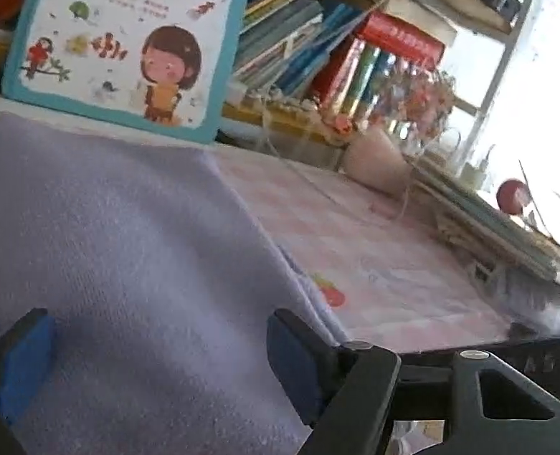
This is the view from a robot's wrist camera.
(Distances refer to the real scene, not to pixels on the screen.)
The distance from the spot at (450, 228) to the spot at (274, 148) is 24.5 cm.
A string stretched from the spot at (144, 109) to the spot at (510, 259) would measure 44.1 cm.
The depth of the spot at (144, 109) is 53.4 cm.
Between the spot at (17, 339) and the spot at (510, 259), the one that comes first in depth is the spot at (17, 339).
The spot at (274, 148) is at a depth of 65.2 cm.
